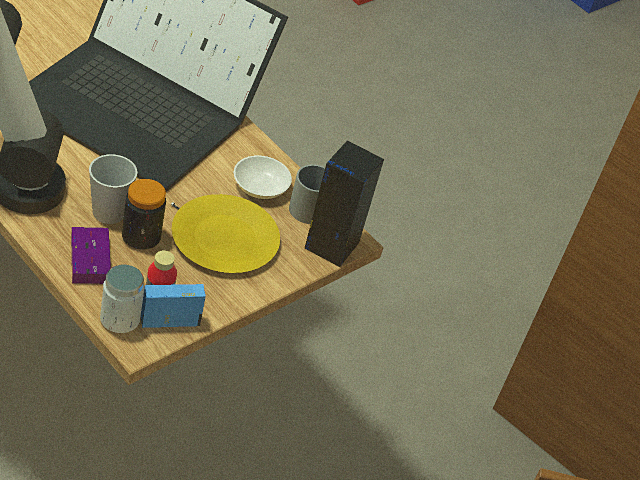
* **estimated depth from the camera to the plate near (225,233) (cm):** 224
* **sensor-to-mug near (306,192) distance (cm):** 225
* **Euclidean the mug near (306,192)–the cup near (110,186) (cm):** 34
